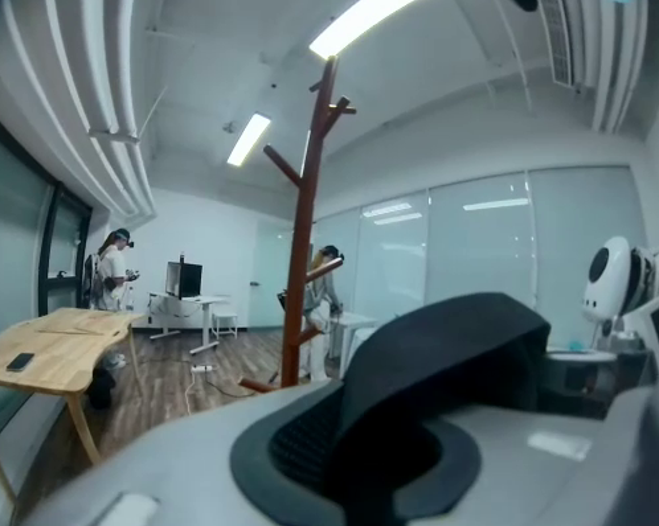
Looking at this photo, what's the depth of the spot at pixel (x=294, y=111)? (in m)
The camera is 2.589 meters from the spot at pixel (x=294, y=111).
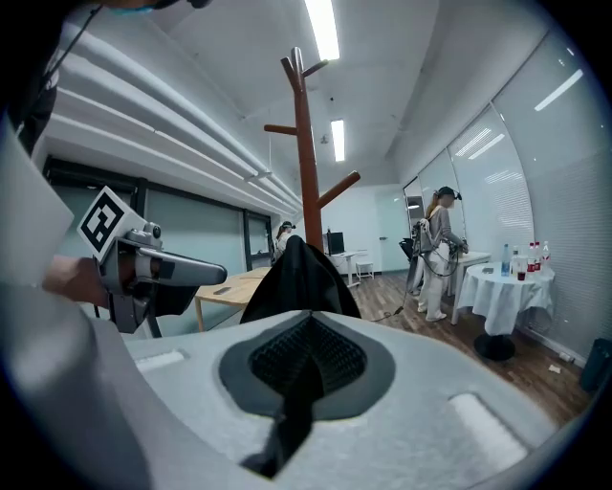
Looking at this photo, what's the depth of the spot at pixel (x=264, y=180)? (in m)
The camera is 1.993 meters from the spot at pixel (x=264, y=180).
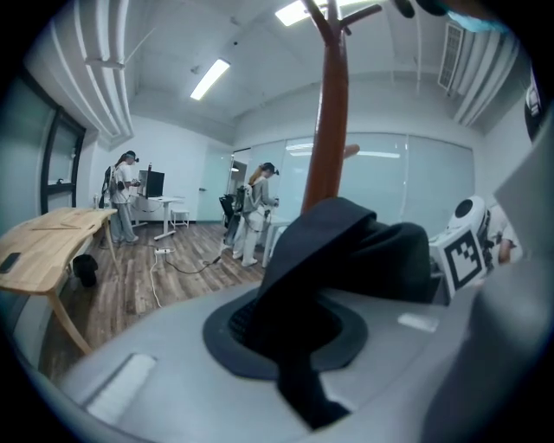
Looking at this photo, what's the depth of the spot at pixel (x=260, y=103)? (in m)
The camera is 2.786 meters from the spot at pixel (x=260, y=103).
